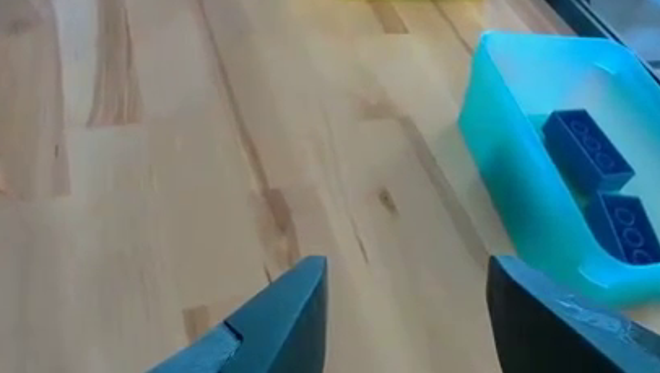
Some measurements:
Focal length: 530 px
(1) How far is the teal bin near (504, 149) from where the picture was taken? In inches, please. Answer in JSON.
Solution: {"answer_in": 12.5}
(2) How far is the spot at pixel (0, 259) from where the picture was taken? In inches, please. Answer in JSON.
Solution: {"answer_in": 10.2}
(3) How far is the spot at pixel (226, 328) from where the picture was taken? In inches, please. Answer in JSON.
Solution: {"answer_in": 3.0}
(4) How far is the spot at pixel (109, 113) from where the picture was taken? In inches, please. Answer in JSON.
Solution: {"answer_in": 13.0}
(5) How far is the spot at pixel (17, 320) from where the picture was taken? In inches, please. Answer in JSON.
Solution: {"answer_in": 9.5}
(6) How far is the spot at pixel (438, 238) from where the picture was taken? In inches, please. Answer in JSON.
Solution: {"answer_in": 12.3}
